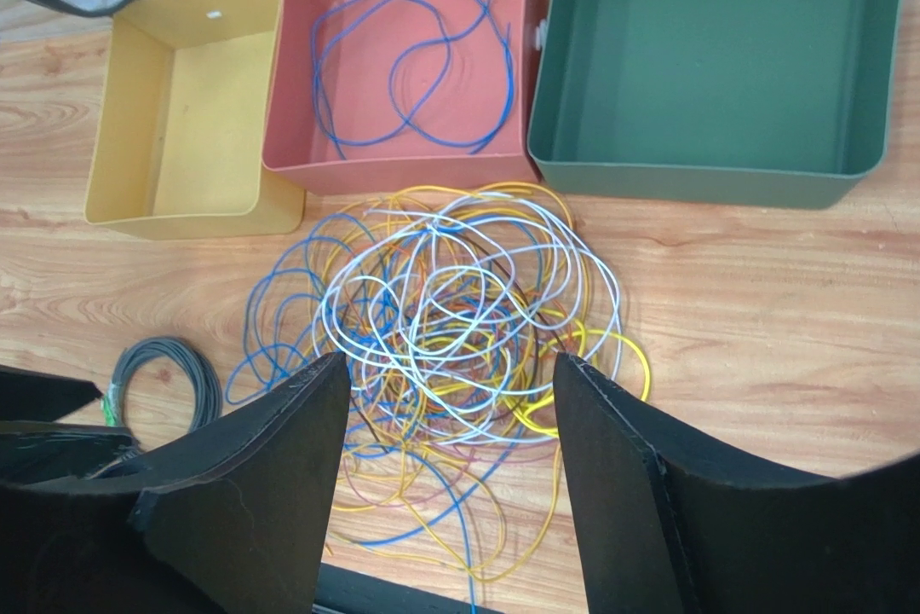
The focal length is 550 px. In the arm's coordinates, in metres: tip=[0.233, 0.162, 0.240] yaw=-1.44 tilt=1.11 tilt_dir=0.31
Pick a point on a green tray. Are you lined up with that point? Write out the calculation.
Green tray: pixel (714, 99)
Where the gripper would land if lowered vertically: (569, 394)
Error right in the image ≈ 0.103 m
Error up in the image ≈ 0.187 m
Image right, in the arm's axes = (cos(yaw), sin(yaw)) = (cos(-1.44), sin(-1.44)) = (0.130, -0.991)
Image up, in the arm's axes = (-sin(yaw), cos(yaw)) = (0.991, 0.130)
Move = error right * image right + error up * image up = 0.103 * (0.130, -0.991) + 0.187 * (0.991, 0.130) = (0.199, -0.078) m
New position = tip + move = (0.233, 0.162) + (0.199, -0.078) = (0.432, 0.084) m
Distance to move = sqrt(0.199^2 + (-0.078)^2) = 0.214 m
Lined up (within 0.02 m)? 0.214 >= 0.02, so no
